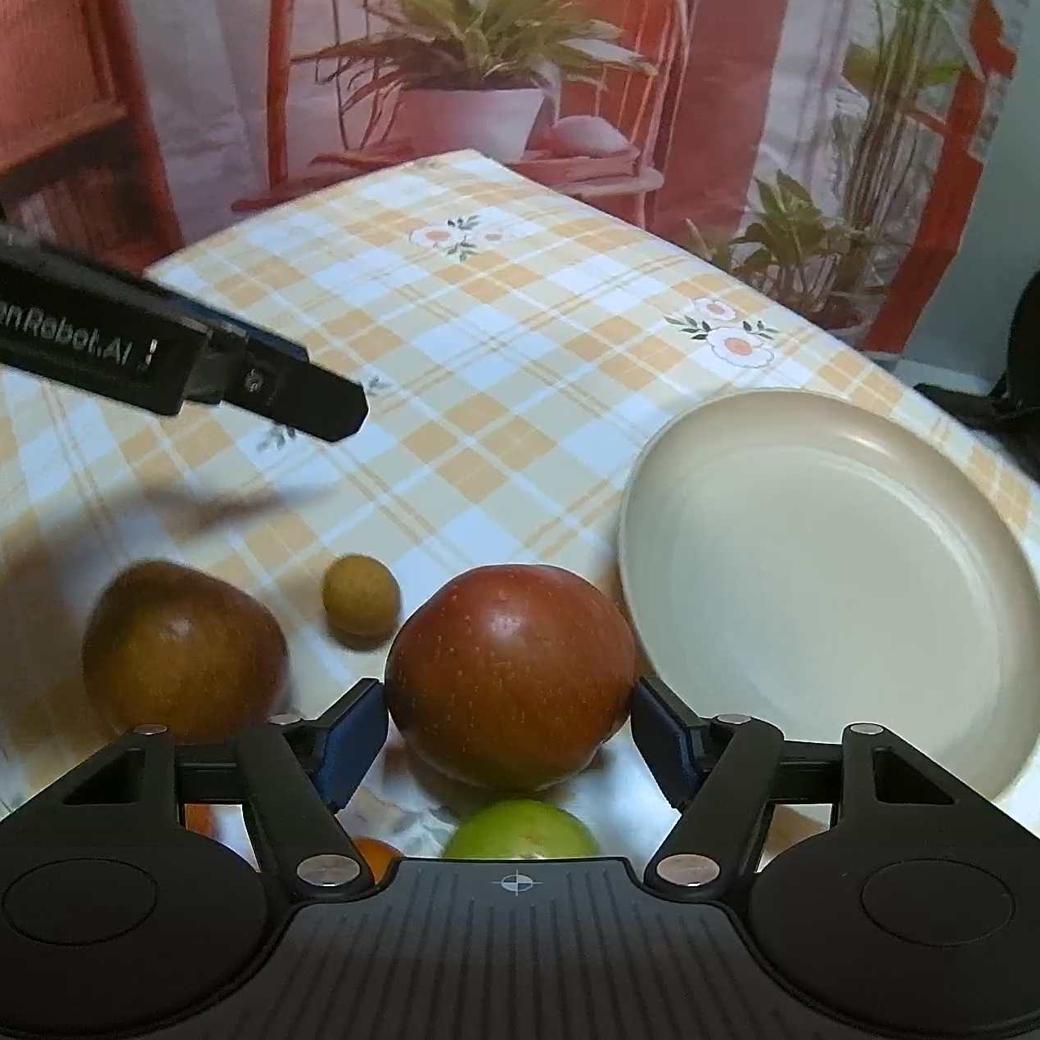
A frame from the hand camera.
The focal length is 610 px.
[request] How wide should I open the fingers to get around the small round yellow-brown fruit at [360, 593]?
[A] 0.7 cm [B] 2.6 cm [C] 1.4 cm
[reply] B
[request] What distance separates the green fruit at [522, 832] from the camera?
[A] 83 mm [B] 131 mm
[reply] B
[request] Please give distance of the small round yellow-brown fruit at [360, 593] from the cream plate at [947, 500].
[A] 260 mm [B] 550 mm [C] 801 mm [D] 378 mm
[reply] A
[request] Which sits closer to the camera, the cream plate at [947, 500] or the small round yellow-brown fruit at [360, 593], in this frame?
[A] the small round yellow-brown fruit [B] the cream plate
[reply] A
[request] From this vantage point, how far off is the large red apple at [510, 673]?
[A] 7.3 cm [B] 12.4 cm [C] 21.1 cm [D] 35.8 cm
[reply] B
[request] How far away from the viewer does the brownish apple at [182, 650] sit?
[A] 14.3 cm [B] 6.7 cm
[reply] A
